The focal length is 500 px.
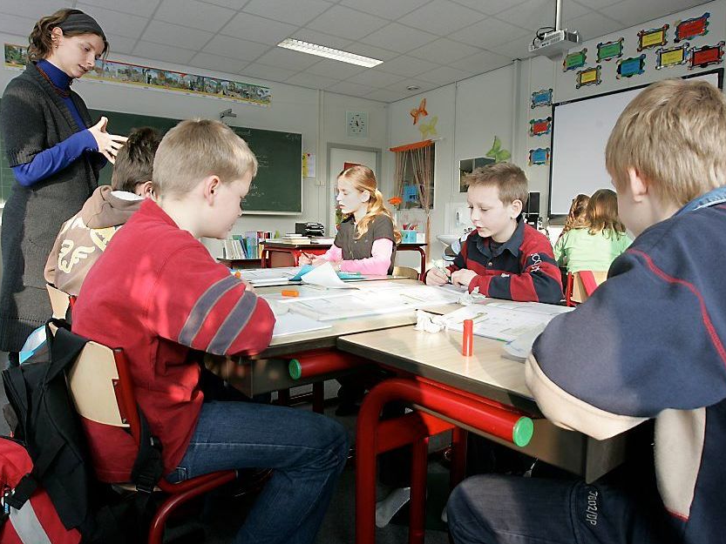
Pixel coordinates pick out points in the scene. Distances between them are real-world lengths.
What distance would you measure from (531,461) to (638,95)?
1366 millimetres

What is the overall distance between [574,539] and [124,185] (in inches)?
61.0

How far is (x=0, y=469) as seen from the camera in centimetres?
80

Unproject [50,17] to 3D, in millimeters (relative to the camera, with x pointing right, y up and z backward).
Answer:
(-981, 798, -1567)

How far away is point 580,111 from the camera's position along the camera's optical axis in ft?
14.8

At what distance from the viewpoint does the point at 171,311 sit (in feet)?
2.86

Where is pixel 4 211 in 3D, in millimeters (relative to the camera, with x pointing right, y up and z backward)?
(-1138, 194, -1588)

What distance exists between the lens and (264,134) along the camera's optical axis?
5.81m

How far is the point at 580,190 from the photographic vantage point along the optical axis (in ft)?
14.9

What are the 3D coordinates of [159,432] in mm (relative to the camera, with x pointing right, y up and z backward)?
(-375, -296, -923)

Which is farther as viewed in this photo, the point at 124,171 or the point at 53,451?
the point at 124,171

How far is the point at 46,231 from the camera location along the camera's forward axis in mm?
1574

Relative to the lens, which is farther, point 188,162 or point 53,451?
point 188,162

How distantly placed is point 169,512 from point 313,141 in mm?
5694

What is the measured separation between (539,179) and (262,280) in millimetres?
3789

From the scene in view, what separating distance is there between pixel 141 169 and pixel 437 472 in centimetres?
148

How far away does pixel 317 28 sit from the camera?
4.37 metres

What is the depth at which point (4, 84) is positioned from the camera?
4521mm

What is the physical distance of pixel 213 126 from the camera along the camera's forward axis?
115 cm

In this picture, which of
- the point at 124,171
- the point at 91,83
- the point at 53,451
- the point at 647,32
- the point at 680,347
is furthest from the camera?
the point at 91,83

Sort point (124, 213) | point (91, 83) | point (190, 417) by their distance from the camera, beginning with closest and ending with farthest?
point (190, 417) → point (124, 213) → point (91, 83)

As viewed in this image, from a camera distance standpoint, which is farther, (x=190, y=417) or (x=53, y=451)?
(x=190, y=417)

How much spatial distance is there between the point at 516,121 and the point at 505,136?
0.64ft
